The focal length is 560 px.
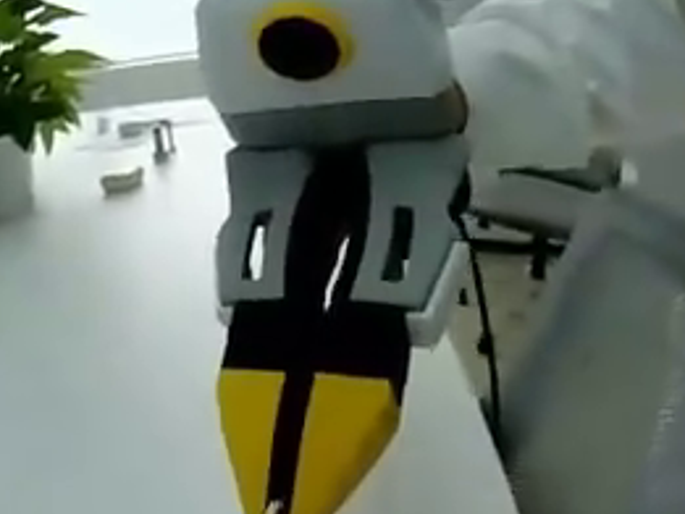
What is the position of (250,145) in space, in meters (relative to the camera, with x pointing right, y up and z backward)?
(-0.031, 0.040, -0.191)

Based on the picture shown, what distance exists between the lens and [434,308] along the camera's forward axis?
0.15 metres

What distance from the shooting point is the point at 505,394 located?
1.144 feet

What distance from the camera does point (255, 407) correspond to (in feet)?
0.47

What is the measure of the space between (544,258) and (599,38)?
1.96 metres

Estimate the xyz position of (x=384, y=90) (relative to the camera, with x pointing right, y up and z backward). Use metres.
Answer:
(0.014, 0.050, -0.161)

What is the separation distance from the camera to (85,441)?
0.997 feet

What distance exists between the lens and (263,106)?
170 mm

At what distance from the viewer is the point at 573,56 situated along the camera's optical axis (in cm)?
25.6

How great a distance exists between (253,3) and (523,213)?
5.291ft

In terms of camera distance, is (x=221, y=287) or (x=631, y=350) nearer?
(x=221, y=287)

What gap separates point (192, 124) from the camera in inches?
53.13

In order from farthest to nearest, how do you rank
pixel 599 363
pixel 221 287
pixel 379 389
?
pixel 599 363
pixel 221 287
pixel 379 389

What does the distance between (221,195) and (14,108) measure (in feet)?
1.06

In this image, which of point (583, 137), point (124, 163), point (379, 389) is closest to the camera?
point (379, 389)

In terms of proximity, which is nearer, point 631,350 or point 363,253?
point 363,253

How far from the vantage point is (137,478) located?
0.28m

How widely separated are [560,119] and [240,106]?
0.16m

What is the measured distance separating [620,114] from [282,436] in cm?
25.0

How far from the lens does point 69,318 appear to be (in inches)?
17.56

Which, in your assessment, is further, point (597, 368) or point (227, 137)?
point (227, 137)

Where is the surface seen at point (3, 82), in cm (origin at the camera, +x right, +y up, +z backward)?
(-46.4, 28.1, -67.3)

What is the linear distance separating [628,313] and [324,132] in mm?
204
